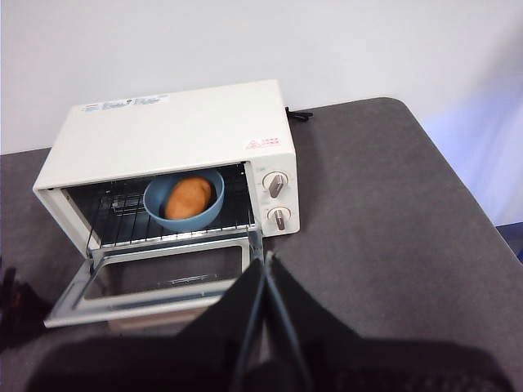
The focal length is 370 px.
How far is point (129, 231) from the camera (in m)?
0.64
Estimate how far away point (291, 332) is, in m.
0.08
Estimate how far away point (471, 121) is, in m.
1.04
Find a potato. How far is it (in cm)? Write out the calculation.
Pixel: (188, 197)
Edge pixels: (168, 198), (212, 198)
Size in the image = 212 − 168 = 44 px
Physical size ≈ 6.6 cm
Depth = focal length × physical size / size in the image = 370 × 6.6 / 44 = 55.5 cm
